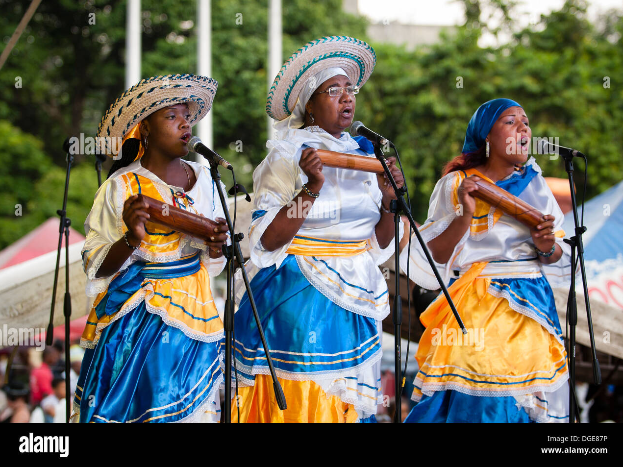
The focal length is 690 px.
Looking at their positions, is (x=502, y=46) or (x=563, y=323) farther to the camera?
(x=502, y=46)

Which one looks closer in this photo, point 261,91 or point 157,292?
point 157,292

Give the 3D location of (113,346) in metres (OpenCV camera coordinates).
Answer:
(-0.93, 0.53, 3.22)

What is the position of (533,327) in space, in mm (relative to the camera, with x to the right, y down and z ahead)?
(1156, 488, 3571)

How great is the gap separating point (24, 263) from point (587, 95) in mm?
15879

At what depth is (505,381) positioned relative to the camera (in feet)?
11.3

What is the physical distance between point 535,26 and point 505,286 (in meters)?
17.9

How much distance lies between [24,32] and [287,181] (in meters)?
16.8

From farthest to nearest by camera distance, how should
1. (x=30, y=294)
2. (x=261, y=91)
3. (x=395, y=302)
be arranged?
(x=261, y=91), (x=30, y=294), (x=395, y=302)

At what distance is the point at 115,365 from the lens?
321 cm

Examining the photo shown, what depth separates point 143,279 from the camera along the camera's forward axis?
11.0 ft

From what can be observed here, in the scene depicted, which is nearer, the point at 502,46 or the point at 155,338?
the point at 155,338

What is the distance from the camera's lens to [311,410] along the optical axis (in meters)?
3.12

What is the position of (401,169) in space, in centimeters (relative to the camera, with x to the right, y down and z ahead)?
(42, -30, 325)

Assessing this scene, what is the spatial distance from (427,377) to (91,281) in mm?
1768

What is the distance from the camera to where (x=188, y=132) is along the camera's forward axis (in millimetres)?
3543

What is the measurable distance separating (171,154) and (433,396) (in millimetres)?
1840

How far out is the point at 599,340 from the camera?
5155 mm

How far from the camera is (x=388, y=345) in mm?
9935

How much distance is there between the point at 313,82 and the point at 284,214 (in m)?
0.75

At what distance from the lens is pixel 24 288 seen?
5107 millimetres

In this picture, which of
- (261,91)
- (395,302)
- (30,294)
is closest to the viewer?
(395,302)

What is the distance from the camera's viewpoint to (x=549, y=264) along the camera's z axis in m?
3.82
